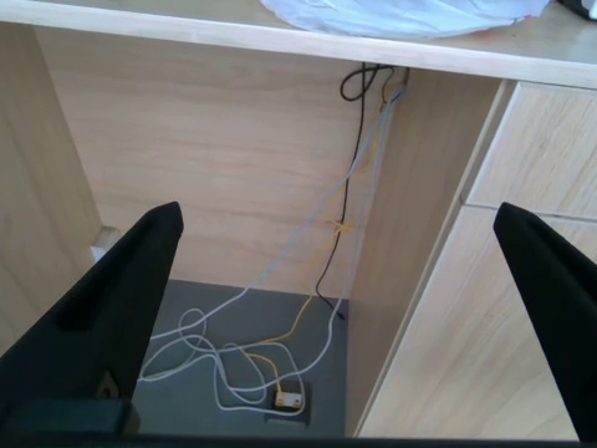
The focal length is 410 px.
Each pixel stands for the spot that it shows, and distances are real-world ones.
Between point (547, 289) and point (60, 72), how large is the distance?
1011 mm

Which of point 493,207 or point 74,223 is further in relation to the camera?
point 74,223

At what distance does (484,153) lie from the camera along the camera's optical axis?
37.1 centimetres

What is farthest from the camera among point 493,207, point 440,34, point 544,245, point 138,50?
point 138,50

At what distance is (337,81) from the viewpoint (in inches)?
32.39

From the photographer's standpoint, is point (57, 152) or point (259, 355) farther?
point (259, 355)

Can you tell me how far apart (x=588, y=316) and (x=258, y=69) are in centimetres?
82.2

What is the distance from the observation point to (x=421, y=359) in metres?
0.597

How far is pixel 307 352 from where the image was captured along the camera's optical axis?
3.707 ft

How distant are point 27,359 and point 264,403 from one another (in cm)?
106.1

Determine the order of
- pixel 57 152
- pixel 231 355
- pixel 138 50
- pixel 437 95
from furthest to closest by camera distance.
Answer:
pixel 231 355, pixel 57 152, pixel 138 50, pixel 437 95

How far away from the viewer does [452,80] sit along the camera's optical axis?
48.0 centimetres

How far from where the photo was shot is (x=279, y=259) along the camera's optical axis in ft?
3.873

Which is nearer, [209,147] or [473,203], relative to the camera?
[473,203]

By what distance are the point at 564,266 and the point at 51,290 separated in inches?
43.29

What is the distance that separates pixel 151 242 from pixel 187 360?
1096mm

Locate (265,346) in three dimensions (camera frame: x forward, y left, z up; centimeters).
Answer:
(113.7, 9.0, -33.4)

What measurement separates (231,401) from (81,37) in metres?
0.876

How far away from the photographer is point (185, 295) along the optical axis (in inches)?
49.18

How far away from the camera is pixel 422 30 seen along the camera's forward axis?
12.00 inches

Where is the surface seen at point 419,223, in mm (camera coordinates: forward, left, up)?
(544, -159, 1)

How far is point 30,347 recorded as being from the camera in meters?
0.075

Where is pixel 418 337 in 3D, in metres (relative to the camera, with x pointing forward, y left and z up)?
(0.560, -0.163, -0.155)
